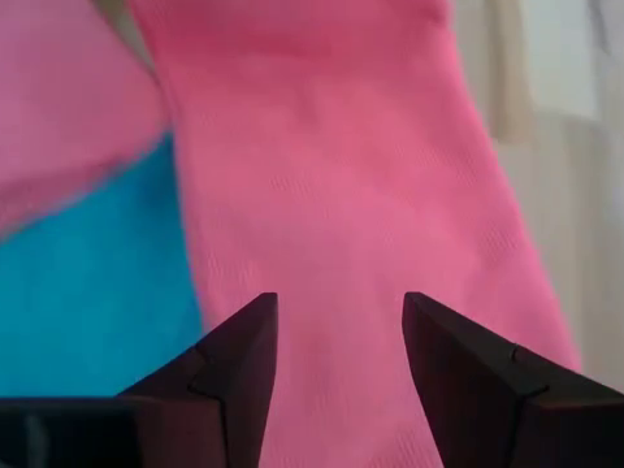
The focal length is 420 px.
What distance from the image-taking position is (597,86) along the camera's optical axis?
24.0cm

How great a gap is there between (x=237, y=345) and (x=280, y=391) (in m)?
0.07

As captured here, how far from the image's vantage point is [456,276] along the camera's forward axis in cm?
17.0

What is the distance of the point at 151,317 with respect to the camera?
0.15 meters

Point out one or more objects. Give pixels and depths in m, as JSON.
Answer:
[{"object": "blue towel", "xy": [38, 312], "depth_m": 0.137}]

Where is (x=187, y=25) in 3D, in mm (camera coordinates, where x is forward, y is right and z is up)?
(183, -54, 91)

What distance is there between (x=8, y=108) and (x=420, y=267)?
0.523 feet

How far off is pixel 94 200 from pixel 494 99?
20.1 centimetres

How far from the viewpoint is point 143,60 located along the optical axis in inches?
8.07

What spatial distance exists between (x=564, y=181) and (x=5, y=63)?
248 millimetres

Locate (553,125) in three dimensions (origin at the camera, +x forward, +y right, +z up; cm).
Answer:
(22.5, 12.8, 5.7)

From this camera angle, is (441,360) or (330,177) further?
(330,177)

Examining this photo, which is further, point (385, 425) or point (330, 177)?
point (330, 177)

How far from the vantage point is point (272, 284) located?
153 millimetres

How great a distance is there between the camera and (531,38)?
249mm

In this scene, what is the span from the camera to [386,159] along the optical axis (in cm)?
18.4

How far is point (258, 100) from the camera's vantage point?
18.2 cm

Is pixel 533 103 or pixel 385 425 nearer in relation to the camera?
pixel 385 425
